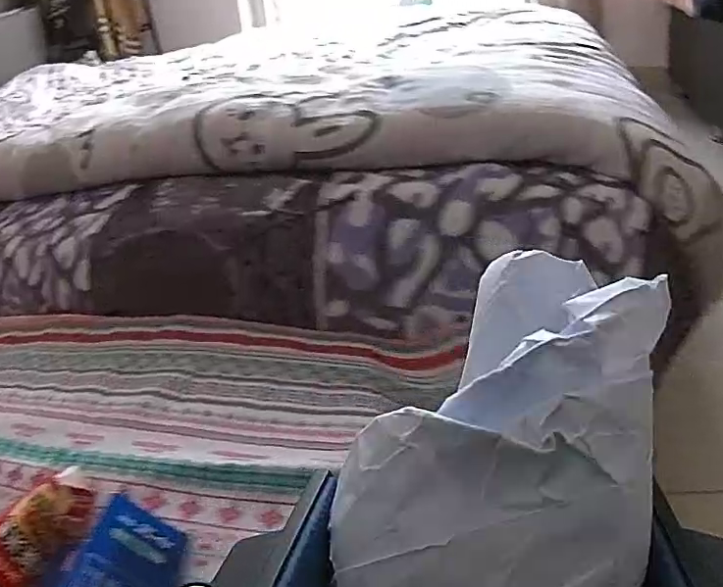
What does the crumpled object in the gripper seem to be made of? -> Paper, by the look of it
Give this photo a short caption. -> Gripper holding a crumpled item near a bed
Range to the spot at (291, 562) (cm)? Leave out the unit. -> 8.7
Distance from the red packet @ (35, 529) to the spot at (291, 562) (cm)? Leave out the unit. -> 31.5
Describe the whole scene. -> A gripper holds something pale and crumpled in front of a bed piled with patterned bedding. A striped cloth is spread nearest the camera, with a red packet and a blue packet lying on it at the lower left. Bright light comes in from the back of the room.
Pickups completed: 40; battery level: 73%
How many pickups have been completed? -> 40 pickups have been completed.
